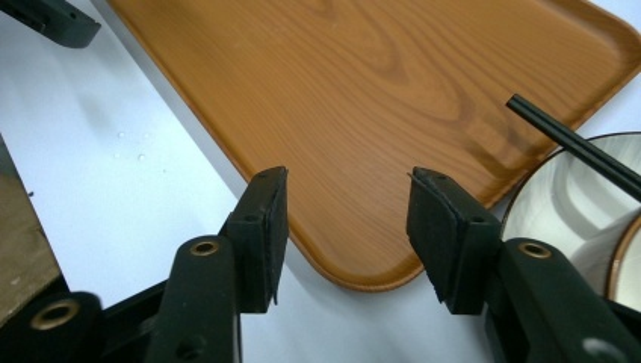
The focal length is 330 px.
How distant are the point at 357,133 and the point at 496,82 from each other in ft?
0.33

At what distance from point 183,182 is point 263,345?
0.09 metres

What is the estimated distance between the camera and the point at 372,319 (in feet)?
0.49

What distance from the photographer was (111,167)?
0.18 m

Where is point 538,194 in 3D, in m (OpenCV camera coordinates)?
(0.102, 0.006, 0.152)

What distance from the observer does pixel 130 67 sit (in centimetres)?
21.6

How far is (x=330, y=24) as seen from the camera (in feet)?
0.76

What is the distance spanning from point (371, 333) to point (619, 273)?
93 mm

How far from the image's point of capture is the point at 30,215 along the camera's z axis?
0.17 metres

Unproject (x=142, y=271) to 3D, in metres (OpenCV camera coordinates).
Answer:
(-0.085, 0.044, 0.158)

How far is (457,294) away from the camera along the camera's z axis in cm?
7.5

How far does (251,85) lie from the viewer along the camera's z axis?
20.8 cm

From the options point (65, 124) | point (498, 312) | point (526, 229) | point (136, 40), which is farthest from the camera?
point (136, 40)

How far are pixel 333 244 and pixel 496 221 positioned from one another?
98 mm

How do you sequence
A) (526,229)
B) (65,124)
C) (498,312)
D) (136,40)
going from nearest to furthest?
(498,312)
(526,229)
(65,124)
(136,40)

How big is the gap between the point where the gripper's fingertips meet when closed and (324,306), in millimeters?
65

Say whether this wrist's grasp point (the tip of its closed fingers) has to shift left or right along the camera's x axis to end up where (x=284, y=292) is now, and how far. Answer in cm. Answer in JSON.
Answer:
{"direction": "left", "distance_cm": 2.5}

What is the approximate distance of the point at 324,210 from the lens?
0.17 meters

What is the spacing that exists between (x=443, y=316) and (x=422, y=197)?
0.284 feet

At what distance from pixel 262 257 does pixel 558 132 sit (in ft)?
0.50

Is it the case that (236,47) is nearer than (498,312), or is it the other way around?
(498,312)

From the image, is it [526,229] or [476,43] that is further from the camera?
[476,43]

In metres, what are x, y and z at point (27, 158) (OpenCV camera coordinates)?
(-0.166, -0.013, 0.185)

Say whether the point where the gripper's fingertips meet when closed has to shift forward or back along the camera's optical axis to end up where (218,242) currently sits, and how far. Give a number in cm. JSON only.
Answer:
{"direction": "back", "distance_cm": 4.1}

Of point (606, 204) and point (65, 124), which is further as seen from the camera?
point (65, 124)

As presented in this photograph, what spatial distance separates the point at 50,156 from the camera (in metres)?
0.18

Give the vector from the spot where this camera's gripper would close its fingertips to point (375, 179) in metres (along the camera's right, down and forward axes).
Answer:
(0.021, -0.008, 0.065)
